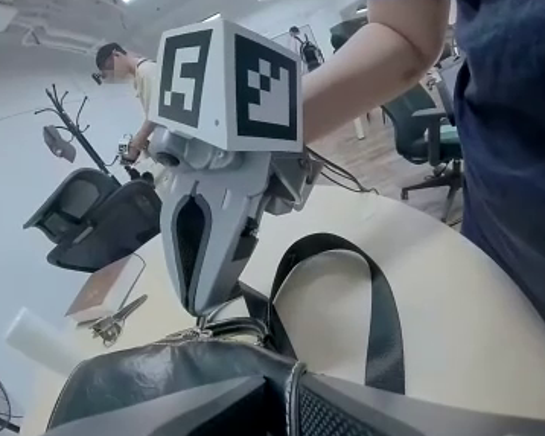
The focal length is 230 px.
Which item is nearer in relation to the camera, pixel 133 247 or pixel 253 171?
pixel 253 171

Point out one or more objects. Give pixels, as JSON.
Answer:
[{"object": "bag", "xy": [154, 372]}]

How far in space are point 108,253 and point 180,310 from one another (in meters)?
0.614

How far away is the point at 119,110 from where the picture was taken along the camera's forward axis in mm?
3044

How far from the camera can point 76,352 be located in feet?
1.187

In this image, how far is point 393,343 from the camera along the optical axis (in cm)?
16.6

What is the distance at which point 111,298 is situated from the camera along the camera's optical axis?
1.347 ft

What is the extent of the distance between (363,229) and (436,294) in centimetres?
13.4

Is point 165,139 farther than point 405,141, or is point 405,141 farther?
point 405,141

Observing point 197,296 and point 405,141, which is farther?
point 405,141

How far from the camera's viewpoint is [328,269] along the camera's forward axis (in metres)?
0.262

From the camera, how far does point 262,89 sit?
121 mm

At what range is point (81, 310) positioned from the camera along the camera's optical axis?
415mm

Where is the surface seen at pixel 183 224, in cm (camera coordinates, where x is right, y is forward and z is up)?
(-7.3, 18.3, -0.4)

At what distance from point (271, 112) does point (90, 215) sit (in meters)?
0.767

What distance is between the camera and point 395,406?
5.6 cm

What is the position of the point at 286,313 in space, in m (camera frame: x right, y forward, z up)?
(0.016, 0.236, -0.104)

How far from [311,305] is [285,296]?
0.035 metres
